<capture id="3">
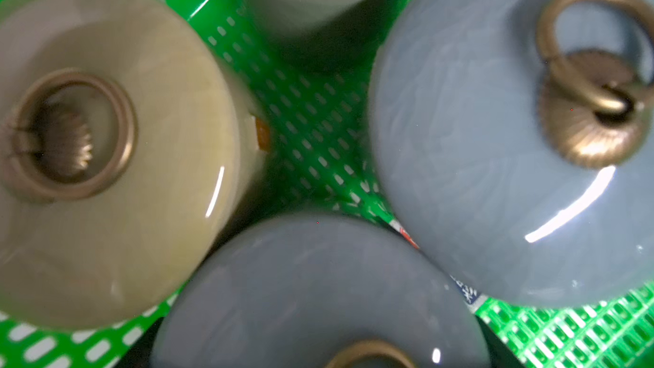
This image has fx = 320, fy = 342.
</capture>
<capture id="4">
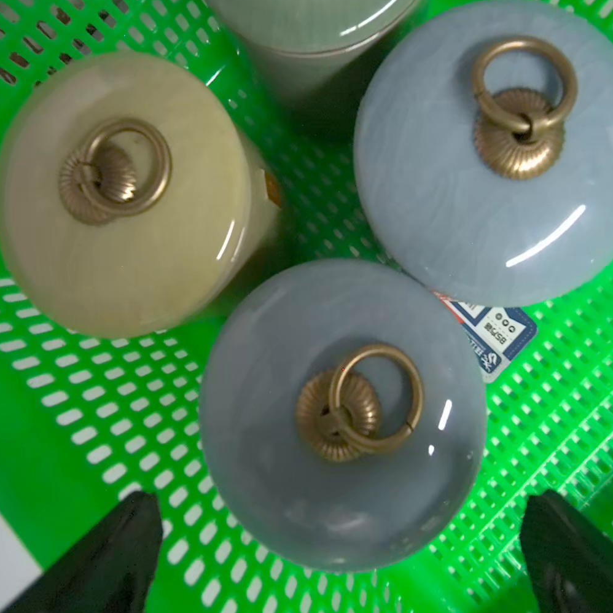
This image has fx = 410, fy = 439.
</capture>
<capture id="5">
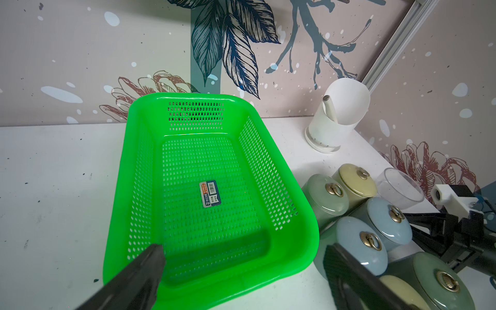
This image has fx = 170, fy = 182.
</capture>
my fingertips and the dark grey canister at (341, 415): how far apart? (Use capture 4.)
Distance from the claw tips to the dark grey canister at (341, 415) is estimated at 1.9 cm.
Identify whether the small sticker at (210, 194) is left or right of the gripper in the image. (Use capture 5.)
Relative to my fingers, the small sticker at (210, 194) is on my left.
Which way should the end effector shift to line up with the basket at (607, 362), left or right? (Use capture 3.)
In the photo, the basket at (607, 362) is found to the right of the gripper.
